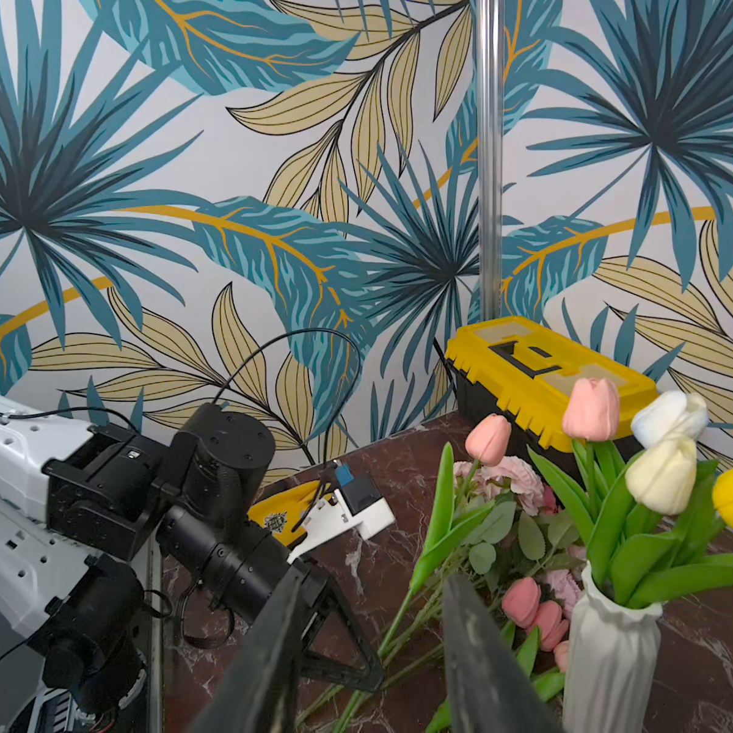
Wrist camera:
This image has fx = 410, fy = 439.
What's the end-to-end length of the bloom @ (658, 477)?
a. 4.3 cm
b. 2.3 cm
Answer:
a.
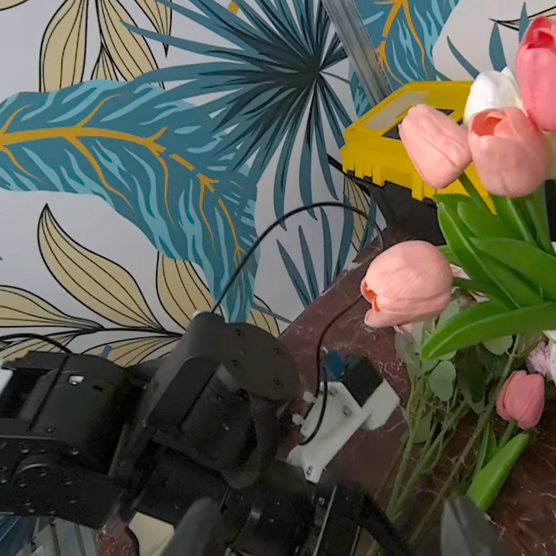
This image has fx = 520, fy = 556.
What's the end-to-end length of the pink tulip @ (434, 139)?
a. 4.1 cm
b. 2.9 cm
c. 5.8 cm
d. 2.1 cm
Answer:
a.
